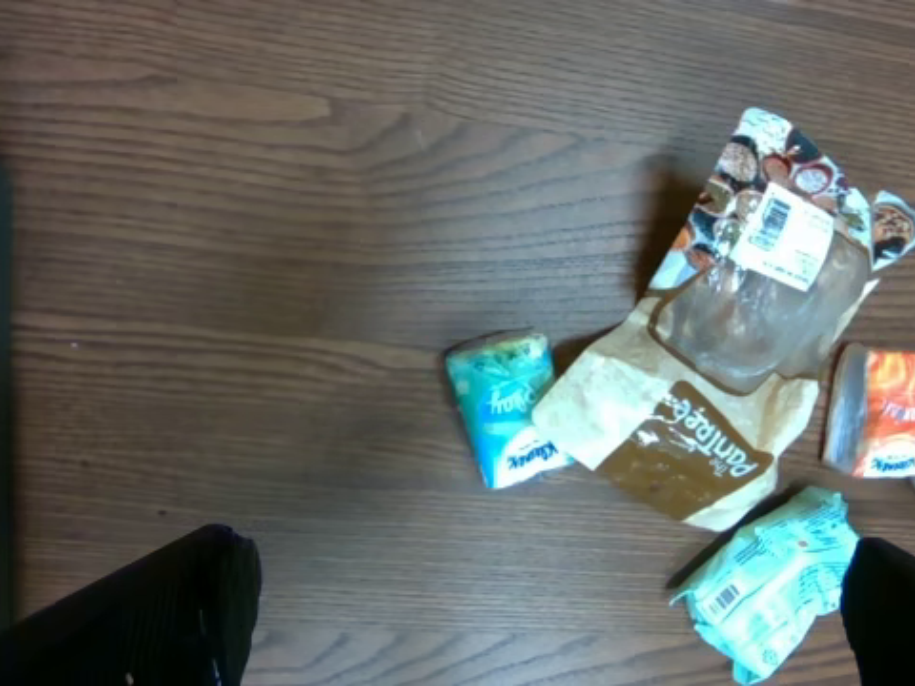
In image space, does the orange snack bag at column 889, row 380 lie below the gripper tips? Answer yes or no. No.
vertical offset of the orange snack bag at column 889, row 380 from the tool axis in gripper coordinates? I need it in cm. Down 9.9 cm.
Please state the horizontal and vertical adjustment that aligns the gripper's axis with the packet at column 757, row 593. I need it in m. Right 0.123 m and down 0.215 m.
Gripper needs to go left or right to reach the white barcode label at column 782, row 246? Right.
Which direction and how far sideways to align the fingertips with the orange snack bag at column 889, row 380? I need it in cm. Right 19.4 cm.
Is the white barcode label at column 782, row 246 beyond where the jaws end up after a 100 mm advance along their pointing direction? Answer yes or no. Yes.
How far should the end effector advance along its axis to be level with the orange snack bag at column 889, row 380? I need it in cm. 23.4 cm.
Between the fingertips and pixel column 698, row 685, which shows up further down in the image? Pixel column 698, row 685.
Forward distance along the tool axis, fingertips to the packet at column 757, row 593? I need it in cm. 18.8 cm.
